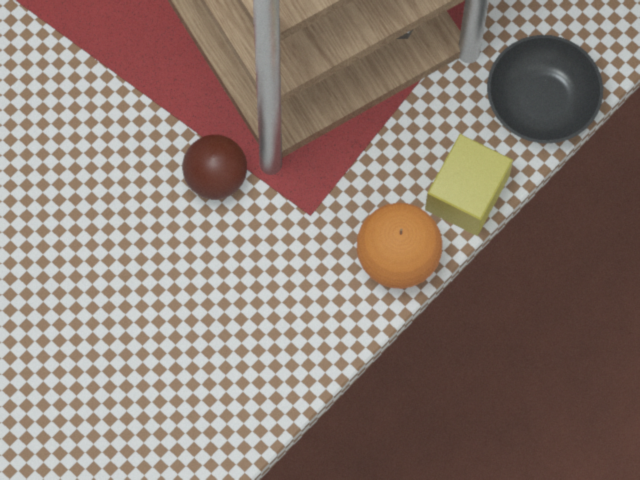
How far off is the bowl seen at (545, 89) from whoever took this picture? It's roughly 2.39 m from the lens.
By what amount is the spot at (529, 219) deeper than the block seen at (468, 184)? by 0.83 m
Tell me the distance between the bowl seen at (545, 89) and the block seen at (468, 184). Approximately 0.13 m.
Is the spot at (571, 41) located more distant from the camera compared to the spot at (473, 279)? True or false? false
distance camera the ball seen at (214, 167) Maybe 2.31 m.
